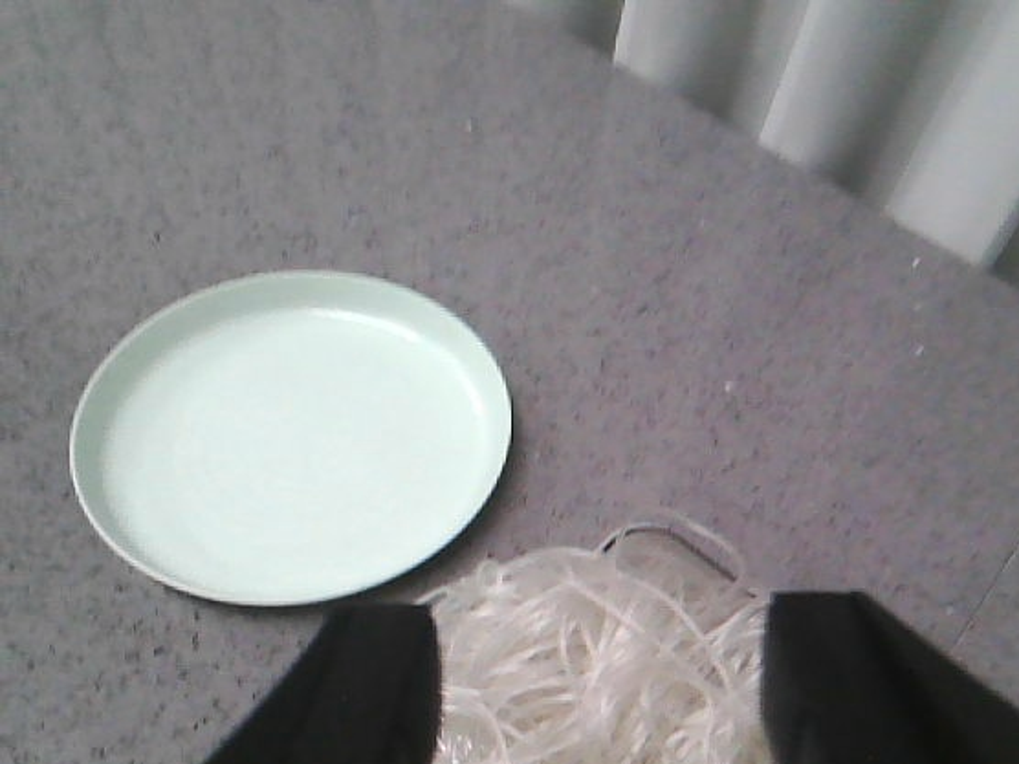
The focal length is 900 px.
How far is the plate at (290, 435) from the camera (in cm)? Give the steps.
Real size ≈ 18.4 cm
Edge pixels: (70, 437), (508, 437)
Size in pixels = 508 − 70 = 438 px
Distance = focal length × real size / size in pixels = 900 × 18.4 / 438 = 37.8 cm
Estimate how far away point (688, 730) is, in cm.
26.3
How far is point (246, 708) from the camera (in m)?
0.34
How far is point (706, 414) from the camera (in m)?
0.46
